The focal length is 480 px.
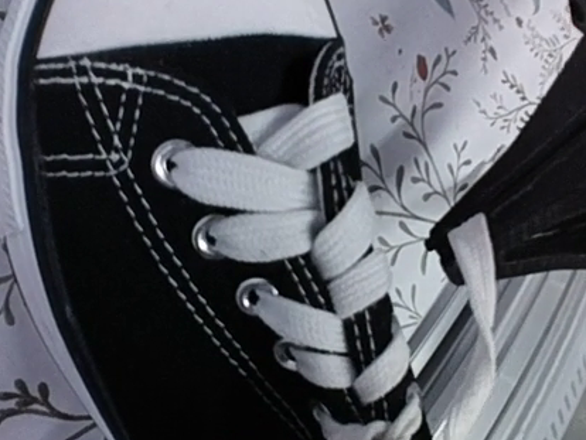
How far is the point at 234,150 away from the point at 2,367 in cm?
7.9

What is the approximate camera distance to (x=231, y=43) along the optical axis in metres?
0.092

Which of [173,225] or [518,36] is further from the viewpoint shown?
[518,36]

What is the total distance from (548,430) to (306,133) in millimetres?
266

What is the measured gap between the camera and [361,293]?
0.097m

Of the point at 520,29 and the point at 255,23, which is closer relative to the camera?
the point at 255,23

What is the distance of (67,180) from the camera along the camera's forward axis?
0.086 metres

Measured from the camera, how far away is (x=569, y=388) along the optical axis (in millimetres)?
267

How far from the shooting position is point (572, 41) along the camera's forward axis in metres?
0.284

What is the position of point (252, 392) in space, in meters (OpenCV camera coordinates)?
(-0.010, 0.040, 0.106)

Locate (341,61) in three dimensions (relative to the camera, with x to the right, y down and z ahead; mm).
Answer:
(11, -37, 109)

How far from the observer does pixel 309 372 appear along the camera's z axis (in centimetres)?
9.9

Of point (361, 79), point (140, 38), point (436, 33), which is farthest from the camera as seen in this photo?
point (436, 33)

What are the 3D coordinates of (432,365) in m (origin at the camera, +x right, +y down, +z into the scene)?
(0.058, 0.061, 0.189)

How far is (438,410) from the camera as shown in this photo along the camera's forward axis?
7.51 inches

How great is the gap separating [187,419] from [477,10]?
0.221 m

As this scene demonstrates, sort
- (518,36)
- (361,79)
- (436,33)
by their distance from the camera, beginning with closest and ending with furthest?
(361,79), (436,33), (518,36)

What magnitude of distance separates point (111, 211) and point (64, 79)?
2.7cm

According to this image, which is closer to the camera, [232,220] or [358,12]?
[232,220]

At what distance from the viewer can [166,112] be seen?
0.288ft

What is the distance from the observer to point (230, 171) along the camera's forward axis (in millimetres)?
90

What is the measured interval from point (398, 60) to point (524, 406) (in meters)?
0.195

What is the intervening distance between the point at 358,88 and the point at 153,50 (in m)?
0.097
